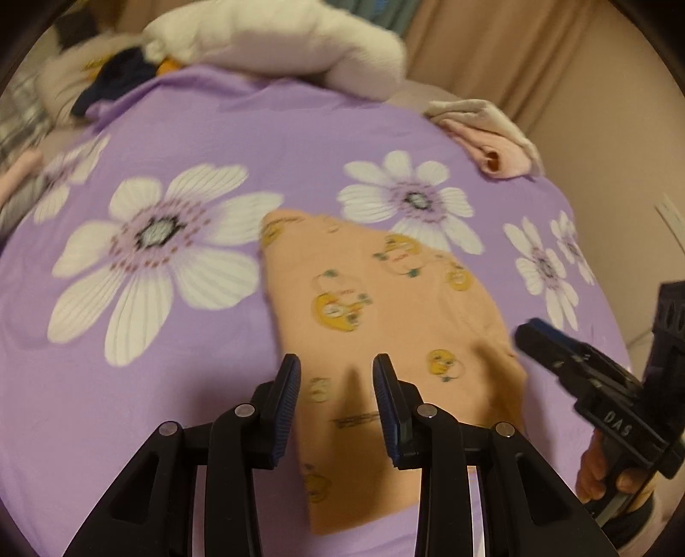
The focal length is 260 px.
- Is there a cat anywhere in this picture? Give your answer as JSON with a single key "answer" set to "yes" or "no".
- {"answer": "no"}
- I need the actual distance from the small peach garment at (377, 317) to the purple flowered bedsheet at (180, 411), not the on-screen one.
- ~0.148 m
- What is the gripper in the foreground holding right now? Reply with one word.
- Nothing
- Camera-to-purple flowered bedsheet at (180, 411) range?
- ~0.132 m
- Is the gap between the camera and the small peach garment at (377, 317) smaller than 0.07 m? Write 1 for yes and 0 for no.
- 0
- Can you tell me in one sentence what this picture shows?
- A black two-fingered gripper is over a bed with a purple sheet printed with big white flowers, where a peach-colored piece of fabric with a cartoon print lies, while a hand holds another black device at the right.
- Can you tell how far pixel (488, 93) is from the camera?
- ~0.894 m
